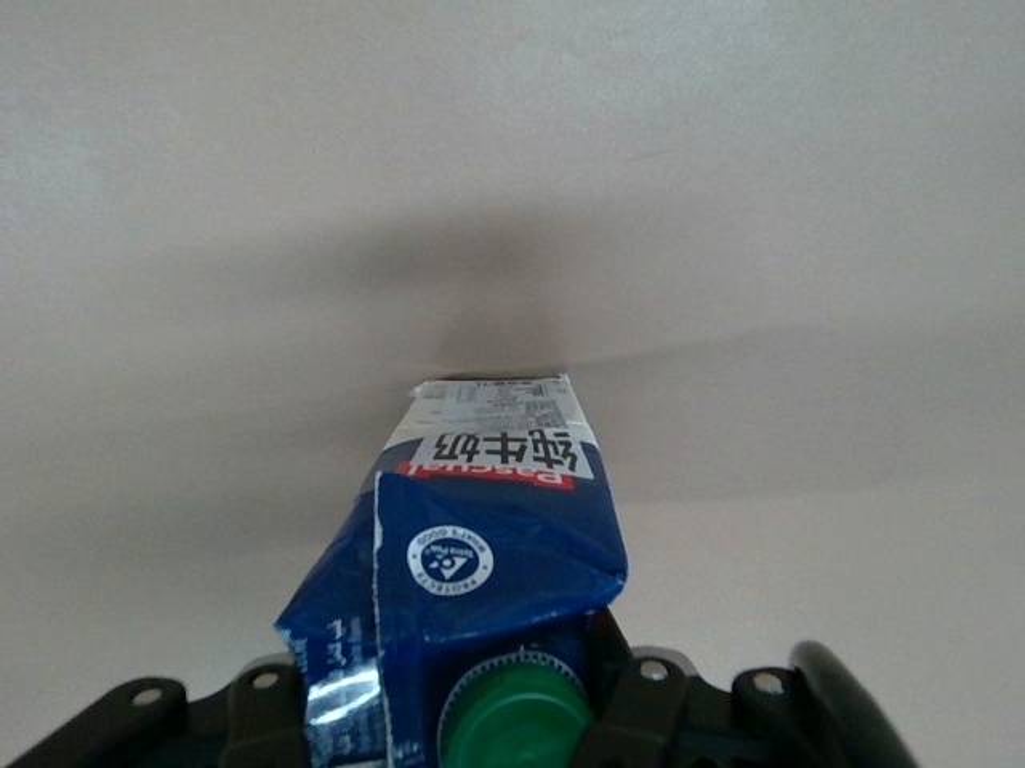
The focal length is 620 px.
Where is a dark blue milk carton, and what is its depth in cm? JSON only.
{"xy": [433, 631], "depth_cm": 11.5}
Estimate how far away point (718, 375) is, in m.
0.297
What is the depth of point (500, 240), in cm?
27.9
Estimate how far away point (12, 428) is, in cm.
33.1
